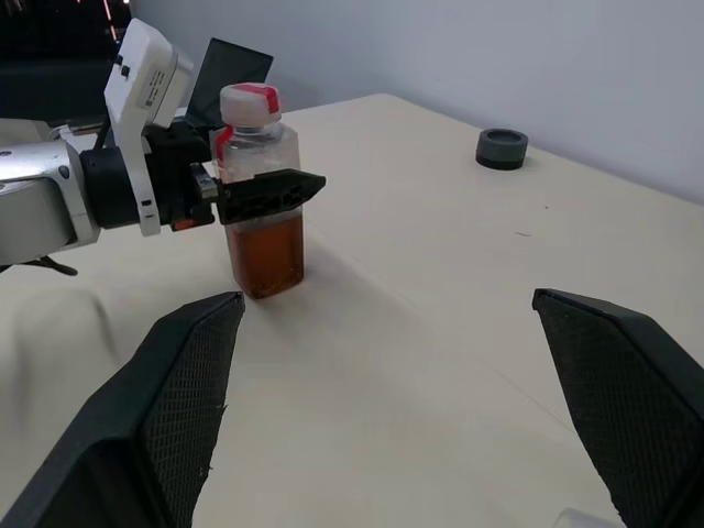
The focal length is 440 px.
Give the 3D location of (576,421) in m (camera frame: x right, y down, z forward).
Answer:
(0.046, 0.031, 0.085)

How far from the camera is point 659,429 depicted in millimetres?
63

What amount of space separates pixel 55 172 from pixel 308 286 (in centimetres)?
19.4

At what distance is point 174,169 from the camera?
10.11 inches

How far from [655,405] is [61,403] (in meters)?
0.308

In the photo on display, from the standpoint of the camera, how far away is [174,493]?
2.53 inches

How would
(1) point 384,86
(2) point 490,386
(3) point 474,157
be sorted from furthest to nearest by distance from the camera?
(1) point 384,86 > (3) point 474,157 > (2) point 490,386

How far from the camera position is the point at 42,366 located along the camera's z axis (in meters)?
0.287

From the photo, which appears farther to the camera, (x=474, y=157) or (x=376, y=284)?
(x=474, y=157)

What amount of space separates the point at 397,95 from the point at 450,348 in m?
0.605

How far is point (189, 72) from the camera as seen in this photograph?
0.228m

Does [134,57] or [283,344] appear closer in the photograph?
[134,57]

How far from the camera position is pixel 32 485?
51 mm

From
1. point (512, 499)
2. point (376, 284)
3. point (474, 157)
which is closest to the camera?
point (512, 499)

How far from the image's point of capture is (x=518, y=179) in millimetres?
528

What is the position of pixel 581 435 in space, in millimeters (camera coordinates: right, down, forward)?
(46, 33, 83)

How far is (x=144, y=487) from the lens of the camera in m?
0.059

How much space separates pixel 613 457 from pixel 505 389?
0.212m

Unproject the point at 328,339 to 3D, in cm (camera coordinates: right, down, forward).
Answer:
(-1.3, 5.4, 31.1)

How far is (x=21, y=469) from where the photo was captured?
0.231m

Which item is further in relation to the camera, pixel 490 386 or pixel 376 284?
pixel 376 284

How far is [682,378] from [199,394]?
76 mm

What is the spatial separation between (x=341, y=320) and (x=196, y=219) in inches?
5.02
